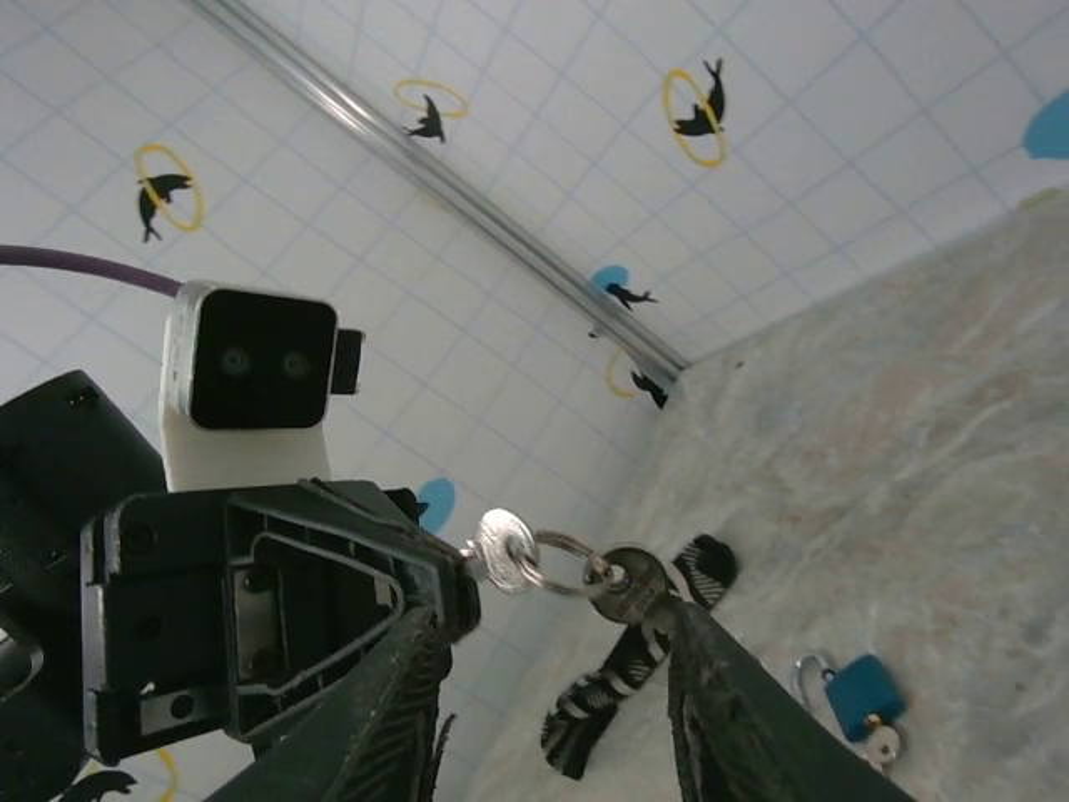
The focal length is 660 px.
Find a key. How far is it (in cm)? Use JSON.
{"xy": [503, 542], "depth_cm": 13.3}
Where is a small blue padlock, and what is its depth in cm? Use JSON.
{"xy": [866, 700], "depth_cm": 35.8}
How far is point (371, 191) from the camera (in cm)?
87.3
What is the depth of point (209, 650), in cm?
17.9
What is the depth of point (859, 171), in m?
0.609
